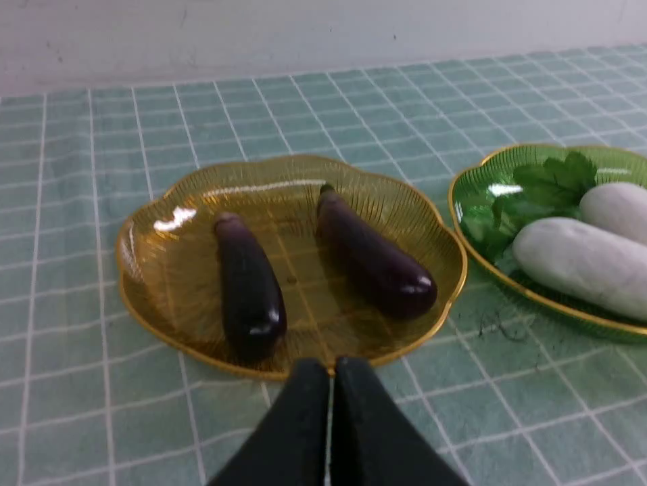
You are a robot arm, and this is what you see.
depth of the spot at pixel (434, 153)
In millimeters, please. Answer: 626 mm.
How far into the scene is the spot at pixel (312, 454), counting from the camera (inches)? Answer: 3.2 in.
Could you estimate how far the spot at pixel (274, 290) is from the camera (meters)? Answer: 0.399 m.
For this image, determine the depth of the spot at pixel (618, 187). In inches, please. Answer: 19.5 in.
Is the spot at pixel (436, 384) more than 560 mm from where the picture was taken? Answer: No.
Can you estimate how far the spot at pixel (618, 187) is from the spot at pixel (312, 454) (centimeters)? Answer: 48.3 cm.
